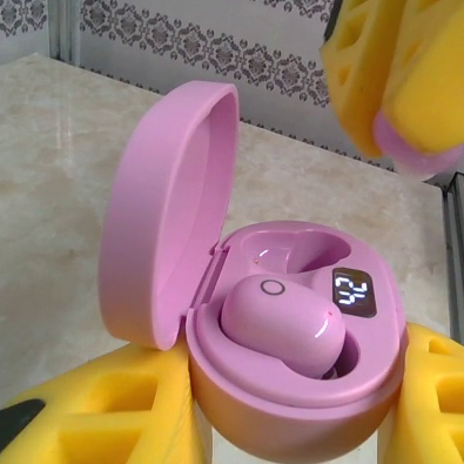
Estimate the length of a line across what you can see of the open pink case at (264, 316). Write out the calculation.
Physical span ≈ 5.6 cm
Edge pixels: (123, 153), (368, 436)
Span in the image = √((368 - 123)² + (436 - 153)²) = 374 px
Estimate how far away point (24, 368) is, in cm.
32.0
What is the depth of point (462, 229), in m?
0.626
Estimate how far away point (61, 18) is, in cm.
79.9
